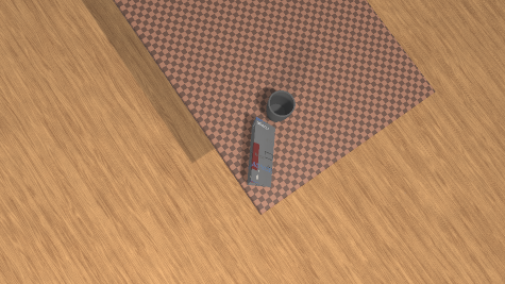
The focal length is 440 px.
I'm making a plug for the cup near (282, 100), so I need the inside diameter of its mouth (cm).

5 centimetres.

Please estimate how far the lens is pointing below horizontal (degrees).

76°.

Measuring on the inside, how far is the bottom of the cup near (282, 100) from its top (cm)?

7 centimetres.

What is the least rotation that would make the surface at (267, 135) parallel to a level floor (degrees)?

53°.

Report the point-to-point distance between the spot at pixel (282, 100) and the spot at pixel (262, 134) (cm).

10 centimetres.

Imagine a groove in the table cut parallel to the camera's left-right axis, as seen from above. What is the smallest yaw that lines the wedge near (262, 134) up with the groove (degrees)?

85°.

